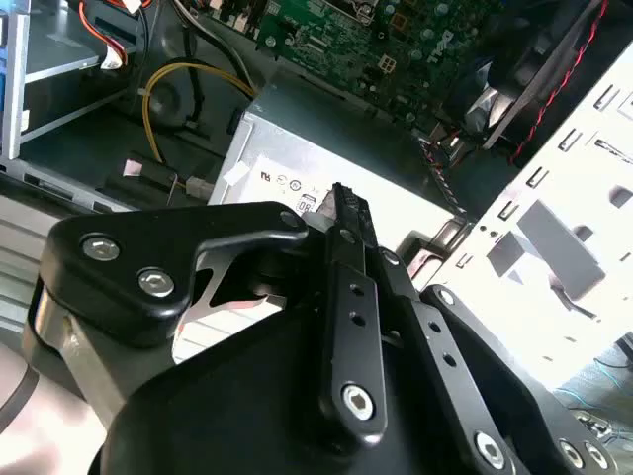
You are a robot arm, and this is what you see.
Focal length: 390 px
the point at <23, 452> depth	37.6 cm
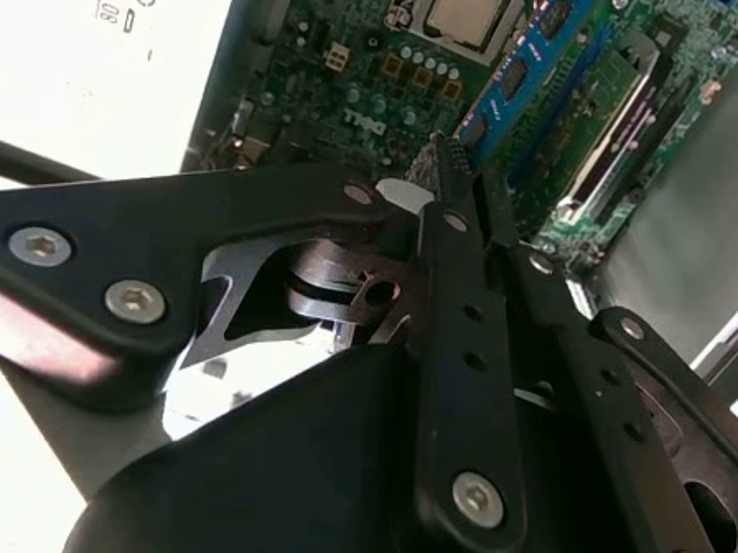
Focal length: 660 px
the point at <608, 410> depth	8.7 cm
